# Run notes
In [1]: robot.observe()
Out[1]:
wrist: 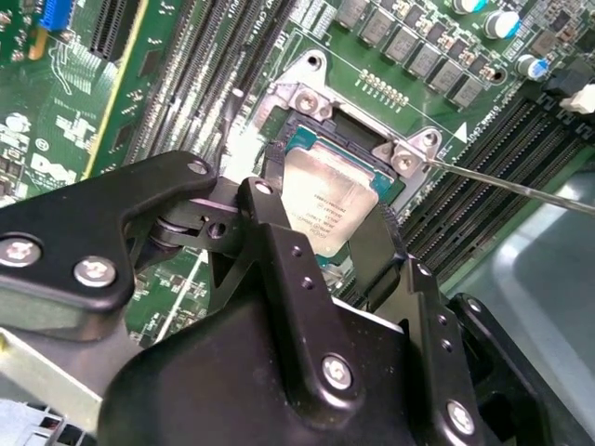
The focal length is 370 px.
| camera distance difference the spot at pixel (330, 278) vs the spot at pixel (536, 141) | 3.7 cm |
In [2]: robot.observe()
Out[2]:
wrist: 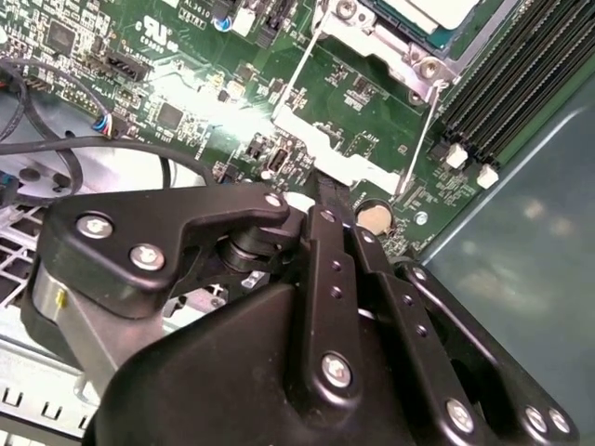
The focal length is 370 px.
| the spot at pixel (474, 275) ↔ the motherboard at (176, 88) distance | 17.3 cm |
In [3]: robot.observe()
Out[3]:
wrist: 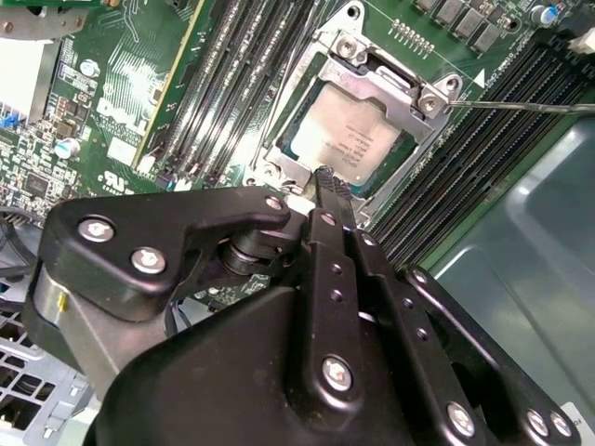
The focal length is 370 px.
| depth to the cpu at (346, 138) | 17.7 cm |
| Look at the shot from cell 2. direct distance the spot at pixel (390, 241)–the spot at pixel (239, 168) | 9.8 cm |
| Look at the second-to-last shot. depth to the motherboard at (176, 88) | 18.1 cm |
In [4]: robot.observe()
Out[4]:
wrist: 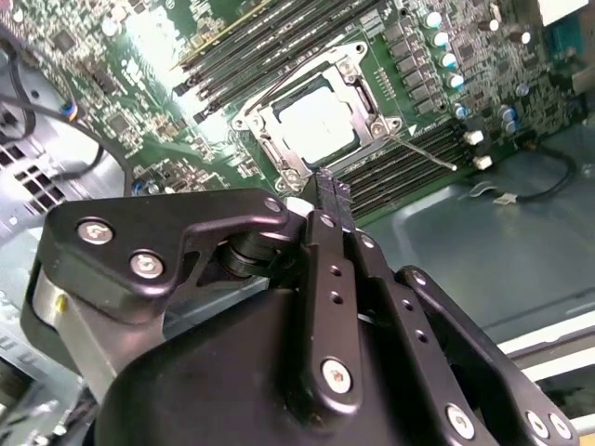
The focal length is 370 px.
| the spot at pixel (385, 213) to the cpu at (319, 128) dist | 8.7 cm |
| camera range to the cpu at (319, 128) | 25.1 cm |
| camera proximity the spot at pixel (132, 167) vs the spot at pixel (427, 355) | The spot at pixel (427, 355) |
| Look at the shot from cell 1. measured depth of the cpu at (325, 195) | 15.0 cm |
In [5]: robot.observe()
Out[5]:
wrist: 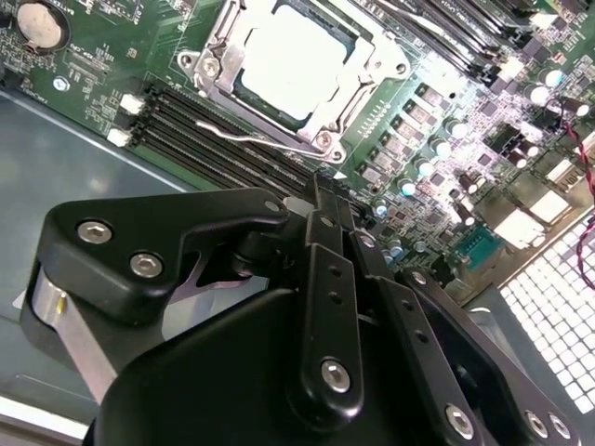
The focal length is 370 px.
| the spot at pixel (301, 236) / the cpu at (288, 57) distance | 10.7 cm |
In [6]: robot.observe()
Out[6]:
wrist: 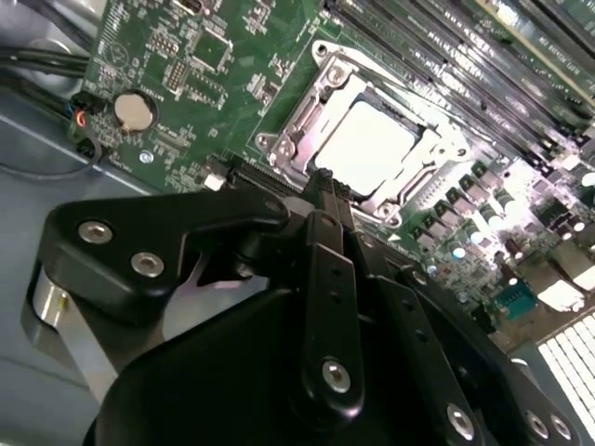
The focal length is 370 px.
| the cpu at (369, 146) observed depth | 19.5 cm |
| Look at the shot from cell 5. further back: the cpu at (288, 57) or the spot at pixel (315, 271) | The cpu at (288, 57) |
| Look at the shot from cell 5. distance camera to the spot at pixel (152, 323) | 7.3 cm |
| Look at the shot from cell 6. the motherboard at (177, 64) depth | 18.5 cm |
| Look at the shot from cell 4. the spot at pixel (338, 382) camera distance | 6.1 cm |
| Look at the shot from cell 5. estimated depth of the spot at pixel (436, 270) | 24.2 cm |
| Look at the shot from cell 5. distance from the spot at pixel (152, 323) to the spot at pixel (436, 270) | 20.8 cm |
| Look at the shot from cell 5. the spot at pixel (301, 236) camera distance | 11.3 cm |
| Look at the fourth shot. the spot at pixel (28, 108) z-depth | 24.0 cm |
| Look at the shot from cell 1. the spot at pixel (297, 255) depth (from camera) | 8.5 cm |
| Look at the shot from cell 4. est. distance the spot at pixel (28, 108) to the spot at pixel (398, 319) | 27.1 cm |
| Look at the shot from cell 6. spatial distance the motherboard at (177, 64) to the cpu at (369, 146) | 10.7 cm |
